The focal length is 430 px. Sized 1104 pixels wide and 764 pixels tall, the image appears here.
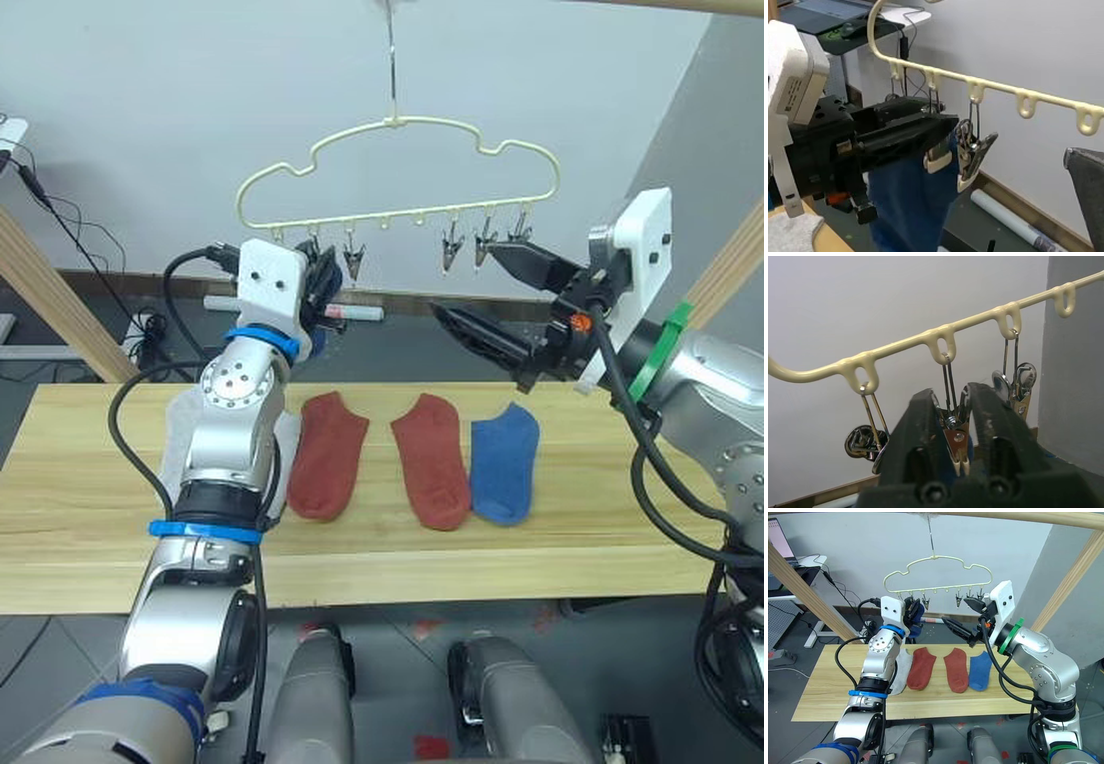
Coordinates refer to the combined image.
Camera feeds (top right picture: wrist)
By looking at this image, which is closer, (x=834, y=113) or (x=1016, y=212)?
(x=834, y=113)

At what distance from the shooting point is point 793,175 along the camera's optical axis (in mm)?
238

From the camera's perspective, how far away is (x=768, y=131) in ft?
0.721

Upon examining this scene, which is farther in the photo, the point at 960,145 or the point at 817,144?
the point at 960,145

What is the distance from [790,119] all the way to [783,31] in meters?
0.047

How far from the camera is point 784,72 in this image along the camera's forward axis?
203mm

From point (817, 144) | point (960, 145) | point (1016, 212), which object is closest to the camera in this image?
point (817, 144)

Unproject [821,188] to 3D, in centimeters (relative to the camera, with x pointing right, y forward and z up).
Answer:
(-6.9, 25.5, -3.8)

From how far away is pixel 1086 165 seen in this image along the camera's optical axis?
103 millimetres

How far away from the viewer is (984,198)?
4.514 ft

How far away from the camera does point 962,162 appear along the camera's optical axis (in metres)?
0.314

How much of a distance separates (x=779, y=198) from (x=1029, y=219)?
119.5cm

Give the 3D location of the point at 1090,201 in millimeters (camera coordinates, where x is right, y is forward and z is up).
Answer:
(35, 102, -17)

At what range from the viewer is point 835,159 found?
0.828ft

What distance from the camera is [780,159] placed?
22.9cm

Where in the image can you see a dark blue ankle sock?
(913, 199)

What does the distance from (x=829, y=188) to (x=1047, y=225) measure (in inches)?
45.06
